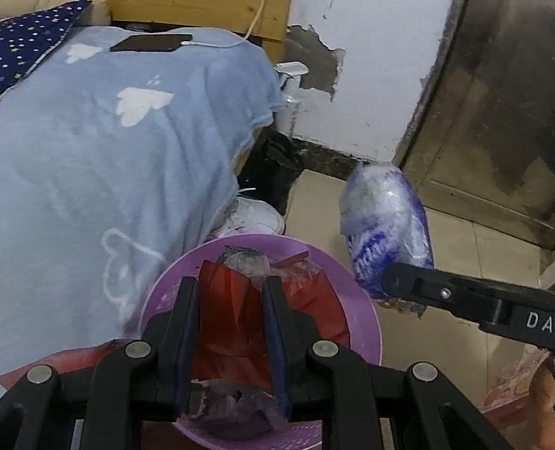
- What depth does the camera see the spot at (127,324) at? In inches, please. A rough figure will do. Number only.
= 11
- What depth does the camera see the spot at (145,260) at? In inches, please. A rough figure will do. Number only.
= 13
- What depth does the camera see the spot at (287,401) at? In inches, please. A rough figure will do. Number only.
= 3
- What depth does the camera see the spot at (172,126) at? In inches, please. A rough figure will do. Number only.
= 16
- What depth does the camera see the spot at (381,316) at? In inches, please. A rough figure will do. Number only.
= 27
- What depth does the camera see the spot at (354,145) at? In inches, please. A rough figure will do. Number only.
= 35
